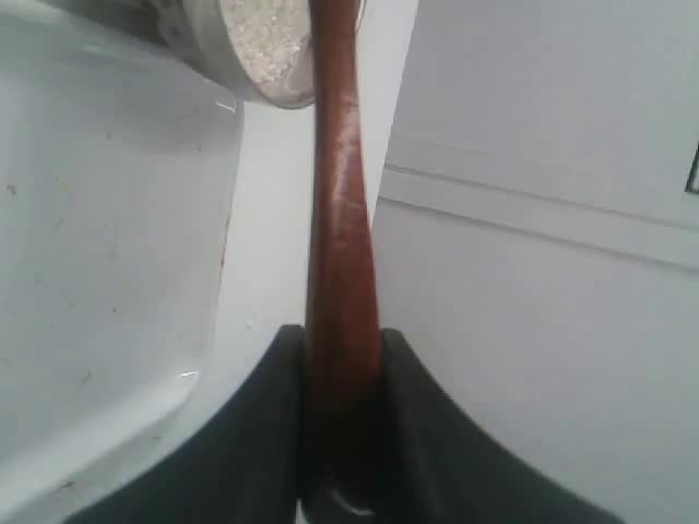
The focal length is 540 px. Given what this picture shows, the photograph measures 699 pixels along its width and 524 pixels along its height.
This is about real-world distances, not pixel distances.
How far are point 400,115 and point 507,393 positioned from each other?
0.606 metres

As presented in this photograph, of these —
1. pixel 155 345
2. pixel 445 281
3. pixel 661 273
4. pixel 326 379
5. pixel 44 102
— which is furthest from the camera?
pixel 445 281

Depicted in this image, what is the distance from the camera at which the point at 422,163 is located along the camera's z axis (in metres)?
1.122

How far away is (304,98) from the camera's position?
27.5cm

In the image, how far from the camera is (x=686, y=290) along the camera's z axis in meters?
0.963

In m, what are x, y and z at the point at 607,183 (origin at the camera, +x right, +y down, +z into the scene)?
(0.470, -0.098, 0.982)

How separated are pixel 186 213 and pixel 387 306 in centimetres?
90.2

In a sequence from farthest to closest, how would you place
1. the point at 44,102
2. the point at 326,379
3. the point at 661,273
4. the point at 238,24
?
the point at 661,273 → the point at 238,24 → the point at 44,102 → the point at 326,379

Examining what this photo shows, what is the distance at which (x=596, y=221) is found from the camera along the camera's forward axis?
99.6 centimetres

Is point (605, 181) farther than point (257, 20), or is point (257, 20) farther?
point (605, 181)

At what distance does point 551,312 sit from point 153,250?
908 mm

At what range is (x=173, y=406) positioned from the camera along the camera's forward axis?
0.331m

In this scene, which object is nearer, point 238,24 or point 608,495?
point 238,24

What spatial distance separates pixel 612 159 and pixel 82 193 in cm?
95.1

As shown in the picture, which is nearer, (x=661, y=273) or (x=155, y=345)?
(x=155, y=345)

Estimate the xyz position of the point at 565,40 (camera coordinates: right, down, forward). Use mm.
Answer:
(391, -355, 977)

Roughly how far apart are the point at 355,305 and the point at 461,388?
108.1 centimetres

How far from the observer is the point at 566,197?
1.012 meters

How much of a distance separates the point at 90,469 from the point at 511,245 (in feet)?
2.987

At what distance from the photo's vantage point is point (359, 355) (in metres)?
0.100

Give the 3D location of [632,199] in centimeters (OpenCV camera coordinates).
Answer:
(50.9, -7.0, 97.0)

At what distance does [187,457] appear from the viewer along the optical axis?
7.1cm

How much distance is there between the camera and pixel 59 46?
8.42 inches
